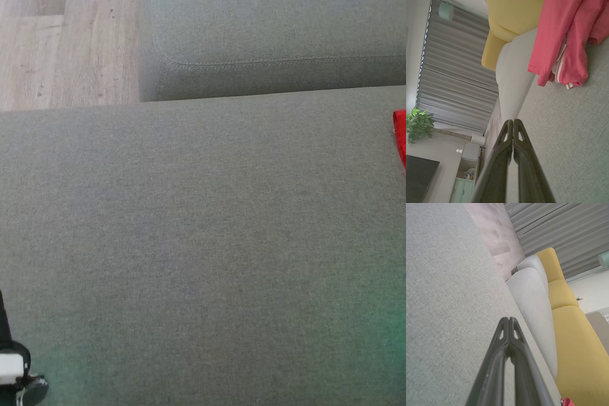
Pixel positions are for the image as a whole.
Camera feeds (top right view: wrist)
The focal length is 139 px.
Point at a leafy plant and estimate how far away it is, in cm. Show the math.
Pixel: (415, 123)
Edge pixels: (413, 143), (421, 110)
Size in pixels = √((421 - 413)² + (143 - 110)²) = 34 px
Physical size ≈ 75.0 cm
Distance = focal length × physical size / size in pixels = 139 × 75.0 / 34 = 306.6 cm
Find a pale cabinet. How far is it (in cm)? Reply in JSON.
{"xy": [469, 157], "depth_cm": 278.9}
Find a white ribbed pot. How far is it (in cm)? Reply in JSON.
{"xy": [478, 139], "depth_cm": 346.9}
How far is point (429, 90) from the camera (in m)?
3.591
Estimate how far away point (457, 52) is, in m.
3.286
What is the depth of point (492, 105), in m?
3.938
